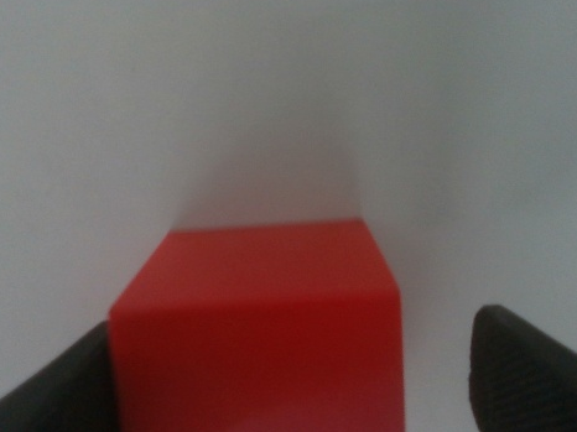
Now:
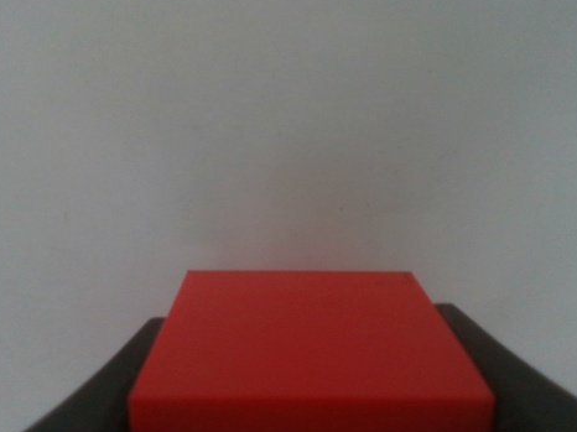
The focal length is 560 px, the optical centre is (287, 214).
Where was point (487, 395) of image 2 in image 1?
on the gripper
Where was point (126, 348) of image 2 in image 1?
on the gripper
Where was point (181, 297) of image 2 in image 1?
moved
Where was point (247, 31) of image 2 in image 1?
out of view
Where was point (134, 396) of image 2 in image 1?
on the gripper
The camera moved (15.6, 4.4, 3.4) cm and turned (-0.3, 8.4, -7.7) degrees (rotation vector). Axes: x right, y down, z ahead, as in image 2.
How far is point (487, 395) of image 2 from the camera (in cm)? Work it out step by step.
In image 1: it moves with the camera, so can't triangulate
Depth by eye ≈ 8.5 cm
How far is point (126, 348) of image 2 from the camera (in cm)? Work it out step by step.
In image 1: it moves with the camera, so can't triangulate
Depth by eye ≈ 10.2 cm
